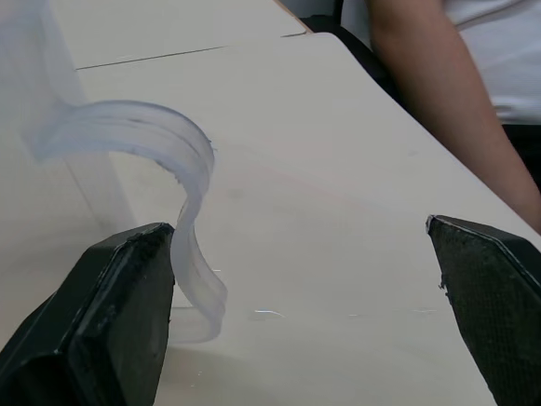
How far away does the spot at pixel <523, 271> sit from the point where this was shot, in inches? 2.6 inches
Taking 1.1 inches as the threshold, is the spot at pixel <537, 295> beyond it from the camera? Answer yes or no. yes
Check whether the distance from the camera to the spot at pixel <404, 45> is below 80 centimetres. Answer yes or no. yes
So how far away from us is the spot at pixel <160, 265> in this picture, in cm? 8.5 centimetres
